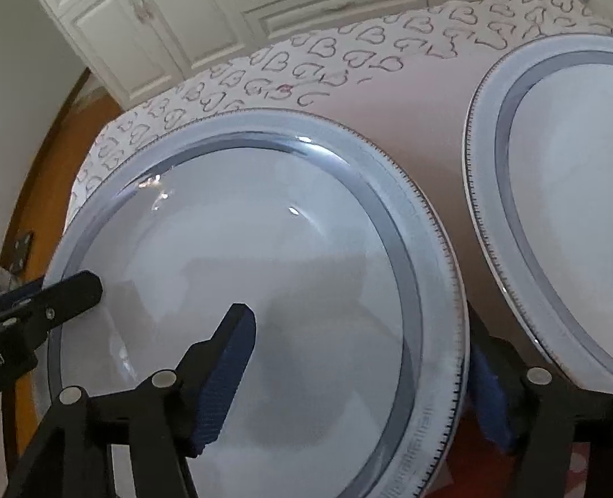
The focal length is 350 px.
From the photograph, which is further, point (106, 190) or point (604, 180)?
point (106, 190)

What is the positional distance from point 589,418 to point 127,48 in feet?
6.050

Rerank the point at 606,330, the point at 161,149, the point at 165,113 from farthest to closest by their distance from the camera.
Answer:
the point at 165,113, the point at 161,149, the point at 606,330

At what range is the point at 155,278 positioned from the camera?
0.171m

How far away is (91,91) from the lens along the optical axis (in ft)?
6.996

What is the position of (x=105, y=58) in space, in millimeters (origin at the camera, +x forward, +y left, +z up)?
(1317, 1026, 894)

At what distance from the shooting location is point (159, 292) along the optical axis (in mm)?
168

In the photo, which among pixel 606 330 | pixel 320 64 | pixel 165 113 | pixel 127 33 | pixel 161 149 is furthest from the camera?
pixel 127 33

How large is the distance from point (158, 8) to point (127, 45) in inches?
10.14

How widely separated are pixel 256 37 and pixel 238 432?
1.628 m

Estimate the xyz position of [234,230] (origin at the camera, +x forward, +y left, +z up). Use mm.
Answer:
(166, 35, 9)

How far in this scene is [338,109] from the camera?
17.4 centimetres

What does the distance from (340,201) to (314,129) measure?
0.034 metres

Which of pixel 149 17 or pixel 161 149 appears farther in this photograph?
pixel 149 17

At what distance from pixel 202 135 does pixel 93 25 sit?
165.5 centimetres

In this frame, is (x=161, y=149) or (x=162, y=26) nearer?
(x=161, y=149)

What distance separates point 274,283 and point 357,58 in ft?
2.933

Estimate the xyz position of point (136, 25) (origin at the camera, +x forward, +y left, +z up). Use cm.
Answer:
(120.8, 81.7, 98.0)

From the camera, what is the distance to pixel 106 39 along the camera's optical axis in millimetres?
1228

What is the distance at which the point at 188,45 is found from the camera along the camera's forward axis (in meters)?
1.362

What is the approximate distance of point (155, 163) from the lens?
181 mm

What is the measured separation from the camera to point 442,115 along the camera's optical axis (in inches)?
5.90

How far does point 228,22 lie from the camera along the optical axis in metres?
1.286
